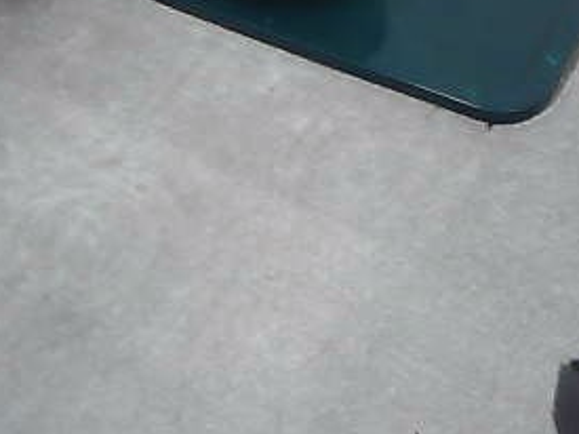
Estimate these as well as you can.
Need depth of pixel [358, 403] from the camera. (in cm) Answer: 37.9 centimetres
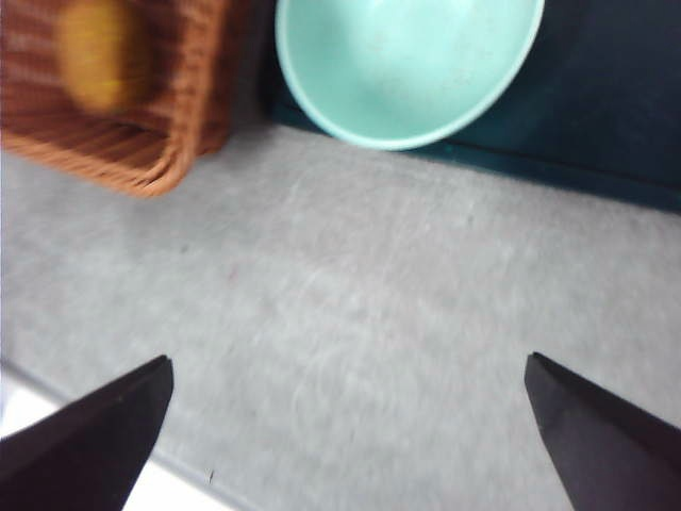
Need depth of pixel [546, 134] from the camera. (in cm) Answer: 23.6 centimetres
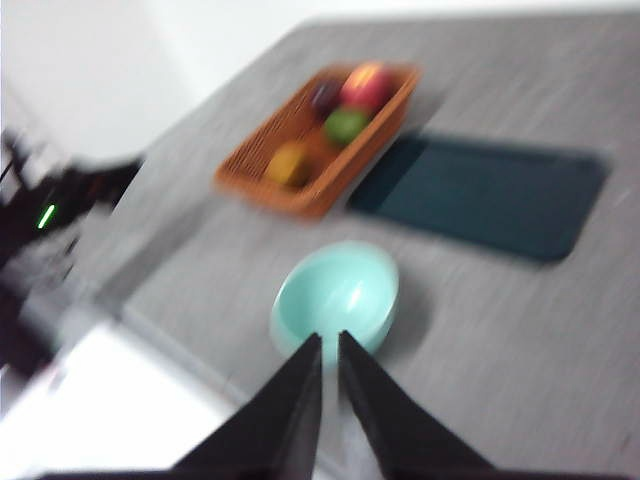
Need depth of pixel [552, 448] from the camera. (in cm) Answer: 33.2 centimetres
